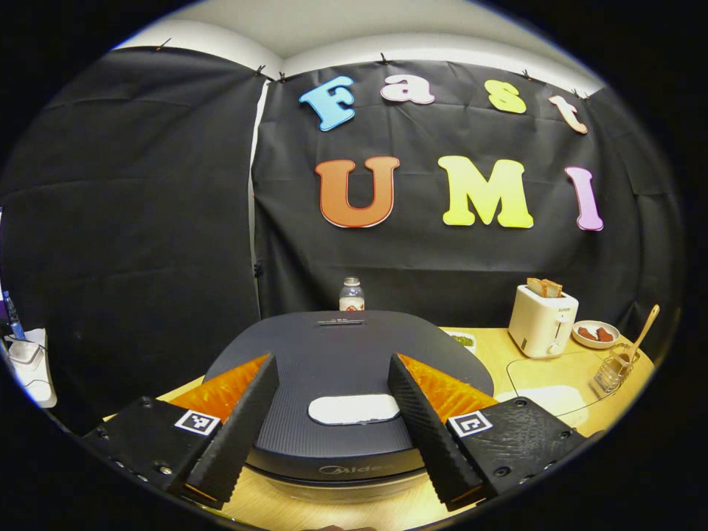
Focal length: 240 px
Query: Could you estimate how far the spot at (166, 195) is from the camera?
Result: 22.1 in.
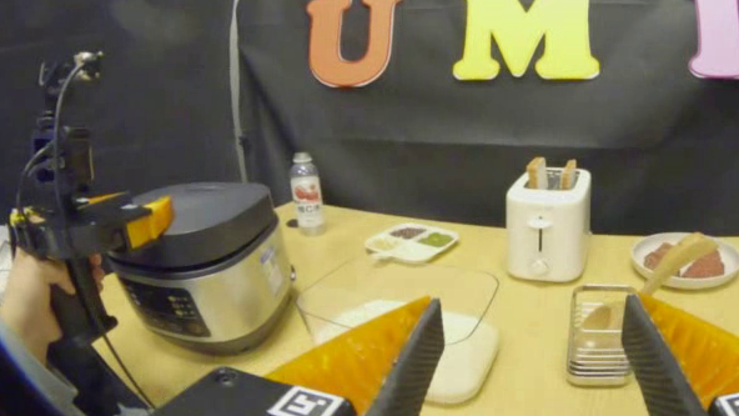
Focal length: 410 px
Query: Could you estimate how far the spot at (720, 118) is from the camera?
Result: 23.5 in.
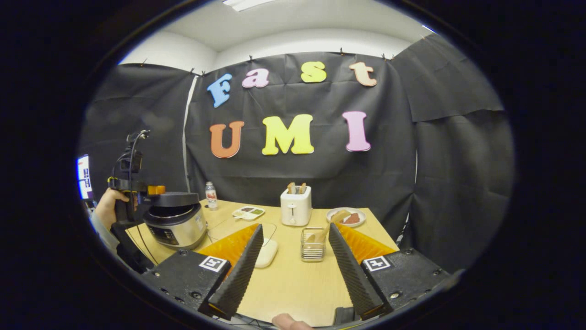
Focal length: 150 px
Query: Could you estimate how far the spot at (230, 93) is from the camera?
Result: 41.4 in.
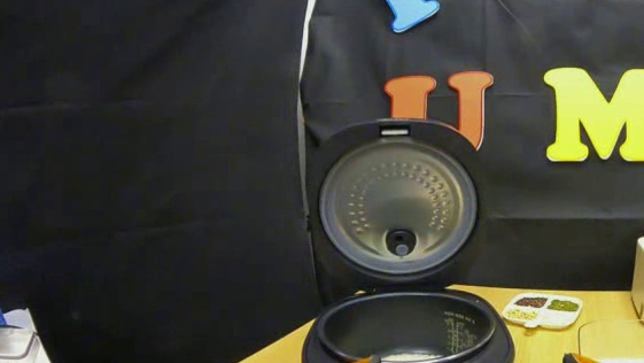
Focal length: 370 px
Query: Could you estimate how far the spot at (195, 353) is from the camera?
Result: 35.0 in.
